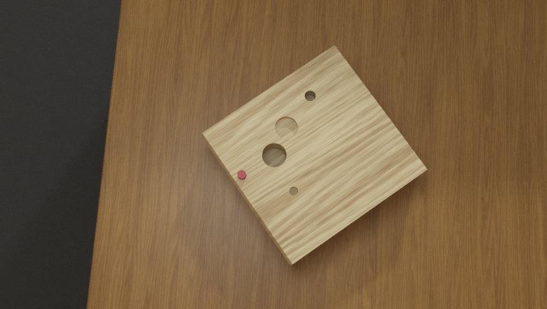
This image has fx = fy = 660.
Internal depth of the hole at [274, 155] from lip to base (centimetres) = 4
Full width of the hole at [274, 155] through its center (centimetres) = 3
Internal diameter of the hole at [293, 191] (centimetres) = 1
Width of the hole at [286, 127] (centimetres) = 3
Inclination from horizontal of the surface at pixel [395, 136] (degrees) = 0
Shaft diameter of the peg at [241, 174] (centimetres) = 1
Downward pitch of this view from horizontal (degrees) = 79
